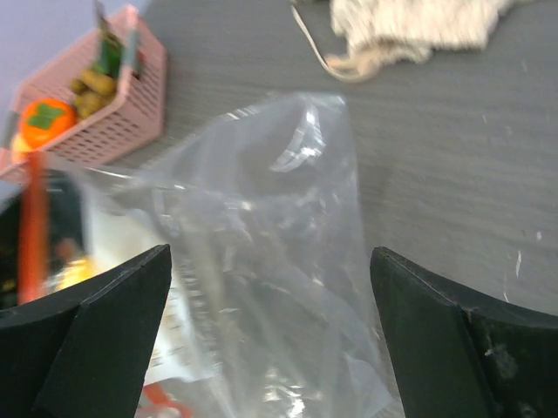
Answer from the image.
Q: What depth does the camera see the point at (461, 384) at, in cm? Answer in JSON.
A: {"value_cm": 7.7}
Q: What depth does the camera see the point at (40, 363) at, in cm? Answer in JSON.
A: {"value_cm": 6.7}
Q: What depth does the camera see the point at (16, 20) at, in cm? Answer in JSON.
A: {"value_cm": 57.8}
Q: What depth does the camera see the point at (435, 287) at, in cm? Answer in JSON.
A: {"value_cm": 9.5}
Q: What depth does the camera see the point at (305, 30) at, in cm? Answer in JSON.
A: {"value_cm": 43.1}
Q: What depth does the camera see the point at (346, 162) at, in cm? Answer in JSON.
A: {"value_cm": 33.9}
